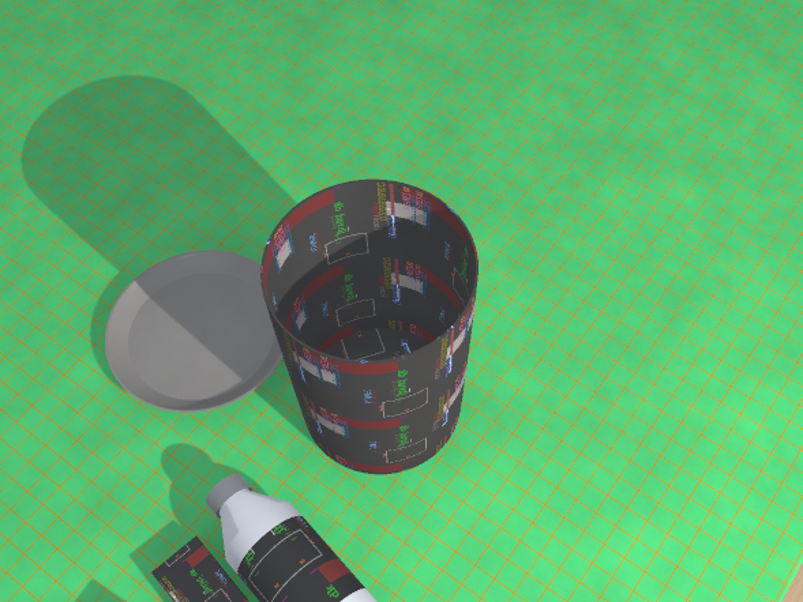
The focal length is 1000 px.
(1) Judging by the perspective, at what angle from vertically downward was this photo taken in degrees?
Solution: 31°
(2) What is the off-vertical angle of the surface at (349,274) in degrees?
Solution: 2°
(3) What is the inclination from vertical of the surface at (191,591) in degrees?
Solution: 90°
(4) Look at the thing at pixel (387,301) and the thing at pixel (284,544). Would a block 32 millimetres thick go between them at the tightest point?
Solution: yes
